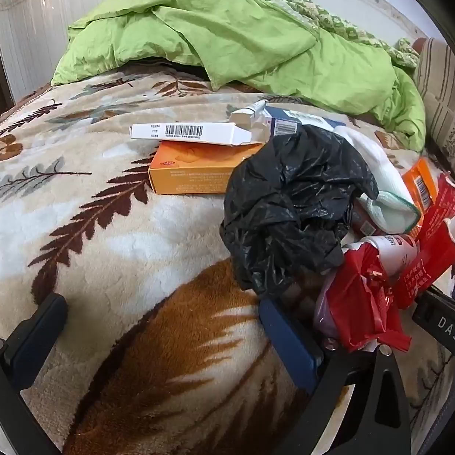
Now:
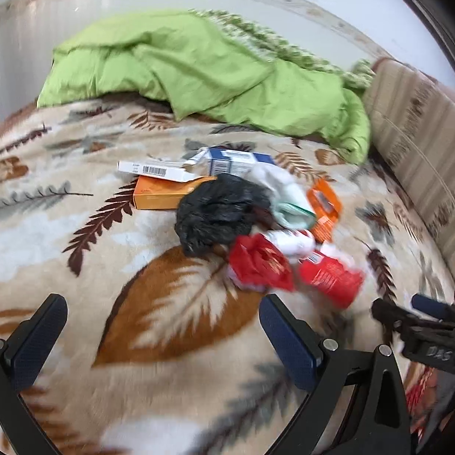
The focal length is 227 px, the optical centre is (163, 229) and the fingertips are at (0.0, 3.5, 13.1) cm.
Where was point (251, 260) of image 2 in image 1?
[375, 304]
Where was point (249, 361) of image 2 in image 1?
out of view
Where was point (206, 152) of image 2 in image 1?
[262, 108]
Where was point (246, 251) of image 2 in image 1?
[366, 286]
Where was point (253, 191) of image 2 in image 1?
[361, 163]
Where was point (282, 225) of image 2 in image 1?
[380, 227]
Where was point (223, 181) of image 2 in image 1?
[316, 138]
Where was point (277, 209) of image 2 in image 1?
[374, 201]
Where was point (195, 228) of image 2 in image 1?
[272, 235]
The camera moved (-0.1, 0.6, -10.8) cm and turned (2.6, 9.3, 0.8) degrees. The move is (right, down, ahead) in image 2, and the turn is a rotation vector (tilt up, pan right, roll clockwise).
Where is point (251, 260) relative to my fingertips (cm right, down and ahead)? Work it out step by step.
In image 1: (375, 304)
Lens distortion: too large to triangulate
Depth by eye ~ 17.3 cm
Right of the camera ~ 7.1 cm
Down from the camera ~ 2.4 cm
Offset = (right, down, depth) - fingertips = (7.1, 2.4, 17.3) - (0.0, 3.5, 13.1) = (7.1, -1.1, 4.2) cm
Between the fingers? no
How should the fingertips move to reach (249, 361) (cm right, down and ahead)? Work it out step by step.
In image 1: out of view, so can't triangulate
Depth by eye ~ 15.0 cm
Right of the camera ~ 6.9 cm
Down from the camera ~ 10.5 cm
Offset = (right, down, depth) - fingertips = (6.9, 10.5, 15.0) - (0.0, 3.5, 13.1) = (6.9, 7.0, 1.9) cm
Between the fingers? no
